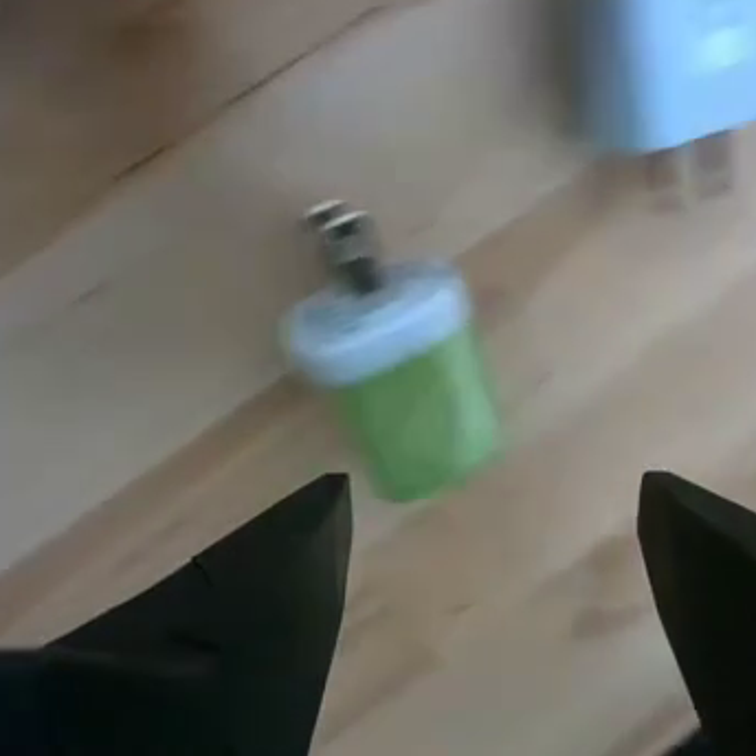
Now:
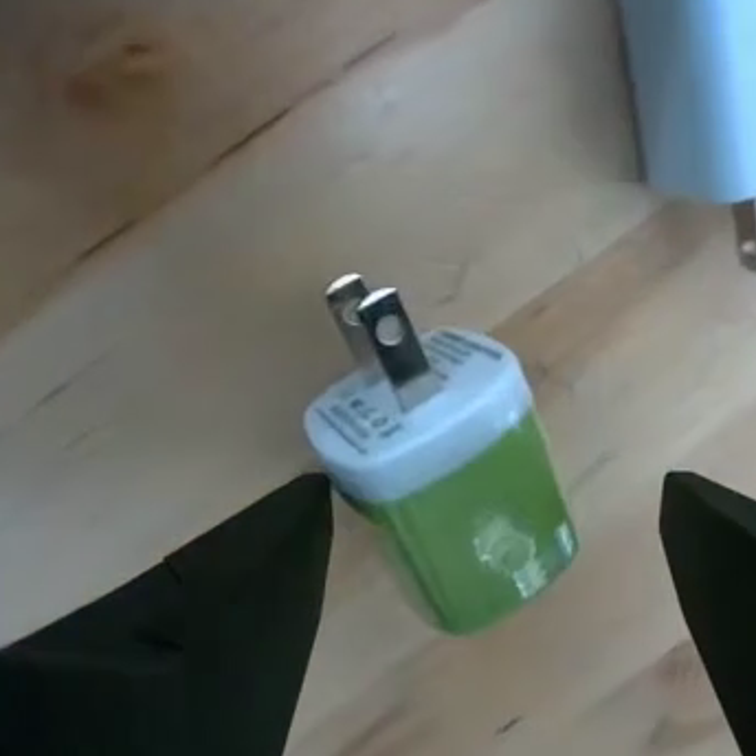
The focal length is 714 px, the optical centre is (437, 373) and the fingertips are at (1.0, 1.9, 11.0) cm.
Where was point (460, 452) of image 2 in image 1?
[406, 348]
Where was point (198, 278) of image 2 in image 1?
[206, 202]
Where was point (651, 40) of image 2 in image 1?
[587, 24]
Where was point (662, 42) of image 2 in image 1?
[596, 26]
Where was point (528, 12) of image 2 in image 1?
out of view
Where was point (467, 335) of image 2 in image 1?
[429, 259]
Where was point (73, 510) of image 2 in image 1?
[88, 403]
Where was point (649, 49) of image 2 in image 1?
[585, 31]
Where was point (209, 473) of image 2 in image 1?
[206, 371]
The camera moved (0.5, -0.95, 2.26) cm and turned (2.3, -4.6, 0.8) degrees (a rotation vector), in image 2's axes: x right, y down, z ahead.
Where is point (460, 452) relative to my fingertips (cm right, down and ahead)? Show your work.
In image 1: (406, 348)
Lens distortion: small
Corrected for the turn = (406, 348) rotated by (-2.3, 4.6, -0.8) degrees = (463, 377)
Shift in y = 377 − 452 = -75 px
Pixels from centre = 377 − 373 = 4 px
Depth = (focal length × move down − pixels from centre × move ahead) / shift = (714 × (-0.95) − 4 × 2.26) / (-75) = (-678.3 − 9.04) / (-75) = -687.34 / (-75) = 9.2 cm
Right of the camera = (x − centre x) × depth / focal length = (460 − 437) × 9.2 / 714 = 0.3 cm
Down from the camera = (y − centre y) × depth / focal length = (452 − 373) × 9.2 / 714 = 1.0 cm
From the fingertips = (right, down, depth) − fingertips = (0.3, 1.0, 9.2) − (1.0, 1.9, 11.0) = (-0.7, -0.9, -1.8) cm
Would the fingertips close on that exact spot? maybe
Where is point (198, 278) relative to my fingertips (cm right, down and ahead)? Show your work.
In image 1: (206, 202)
Lens distortion: small
Corrected for the turn = (206, 202) rotated by (-2.3, 4.6, -0.8) degrees = (267, 238)
Shift in x = 267 − 198 = 69 px
Pixels from centre = 267 − 437 = -170 px
Depth = (focal length × move right − pixels from centre × move ahead) / shift = (714 × 0.5 − (-170) × 2.26) / 69 = (357 − (-384.2)) / 69 = 741.2 / 69 = 10.7 cm
Right of the camera = (x − centre x) × depth / focal length = (198 − 437) × 10.7 / 714 = -3.6 cm
Down from the camera = (y − centre y) × depth / focal length = (278 − 373) × 10.7 / 714 = -1.4 cm
From the fingertips = (right, down, depth) − fingertips = (-3.6, -1.4, 10.7) − (1.0, 1.9, 11.0) = (-4.6, -3.3, -0.3) cm
Would the fingertips close on that exact spot? no
